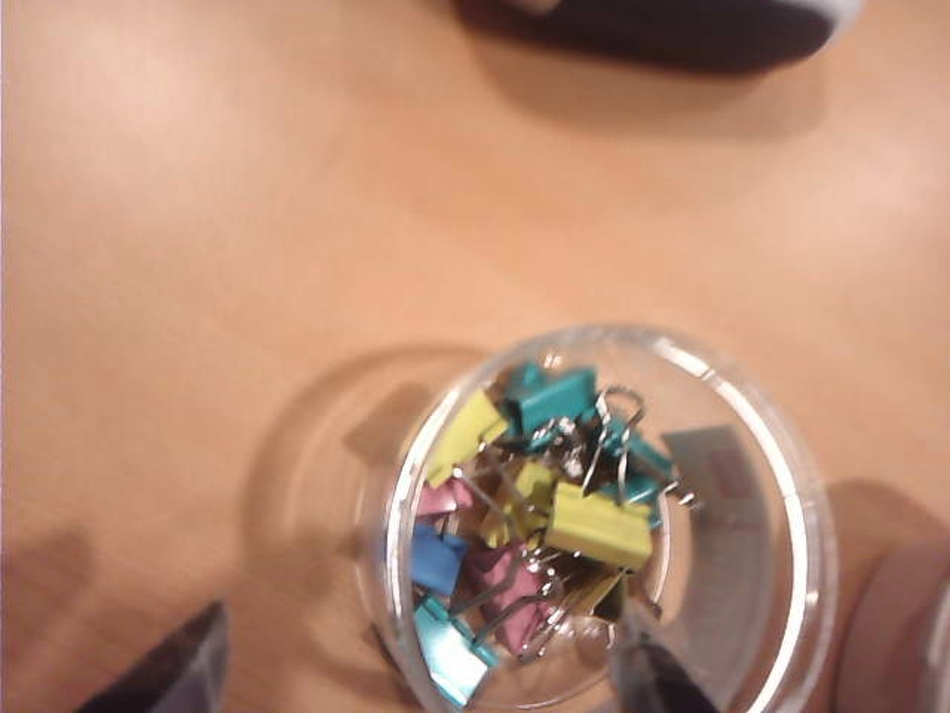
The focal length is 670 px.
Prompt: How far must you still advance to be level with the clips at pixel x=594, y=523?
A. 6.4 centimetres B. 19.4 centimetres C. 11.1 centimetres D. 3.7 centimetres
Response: A

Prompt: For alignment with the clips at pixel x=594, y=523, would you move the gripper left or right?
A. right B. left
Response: A

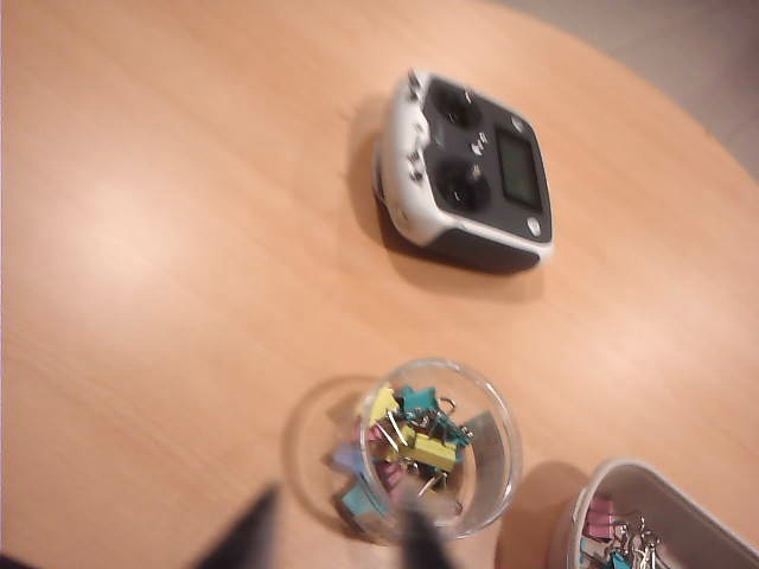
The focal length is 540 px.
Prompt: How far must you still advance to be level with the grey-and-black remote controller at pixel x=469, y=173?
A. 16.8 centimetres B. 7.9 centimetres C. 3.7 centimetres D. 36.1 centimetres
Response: D

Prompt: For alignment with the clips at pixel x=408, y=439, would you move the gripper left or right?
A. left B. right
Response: B

